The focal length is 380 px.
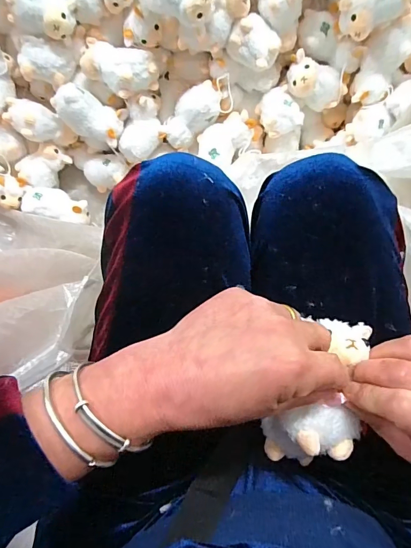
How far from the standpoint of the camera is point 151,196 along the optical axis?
0.304 metres

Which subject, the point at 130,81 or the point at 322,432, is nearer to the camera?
the point at 322,432

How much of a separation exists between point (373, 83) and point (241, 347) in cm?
58.8

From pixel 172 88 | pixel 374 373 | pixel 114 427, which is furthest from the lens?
pixel 172 88

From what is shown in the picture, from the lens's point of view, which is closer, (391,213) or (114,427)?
(114,427)

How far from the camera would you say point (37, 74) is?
0.645 metres

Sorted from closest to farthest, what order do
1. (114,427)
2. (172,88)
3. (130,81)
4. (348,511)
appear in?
(114,427)
(348,511)
(130,81)
(172,88)

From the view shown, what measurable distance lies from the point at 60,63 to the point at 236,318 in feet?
2.005

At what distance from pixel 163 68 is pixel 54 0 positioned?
0.622ft

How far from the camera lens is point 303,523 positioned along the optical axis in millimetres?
288

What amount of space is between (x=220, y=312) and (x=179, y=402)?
6.0 cm

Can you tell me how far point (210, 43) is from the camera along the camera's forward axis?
60.5cm

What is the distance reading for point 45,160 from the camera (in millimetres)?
713

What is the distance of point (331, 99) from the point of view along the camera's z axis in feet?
2.119

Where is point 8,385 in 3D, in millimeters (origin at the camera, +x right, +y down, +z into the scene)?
(-115, 65, 225)

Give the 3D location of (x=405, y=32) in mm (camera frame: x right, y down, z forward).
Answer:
(300, -362, 575)

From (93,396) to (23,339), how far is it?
0.366m

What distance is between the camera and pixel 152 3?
555 mm

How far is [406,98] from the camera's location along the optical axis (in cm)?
62.5

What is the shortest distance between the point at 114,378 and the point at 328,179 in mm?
224

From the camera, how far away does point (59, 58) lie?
63.4cm

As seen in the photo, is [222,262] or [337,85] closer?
[222,262]

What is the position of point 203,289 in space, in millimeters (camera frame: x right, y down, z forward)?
(-2, 12, 312)
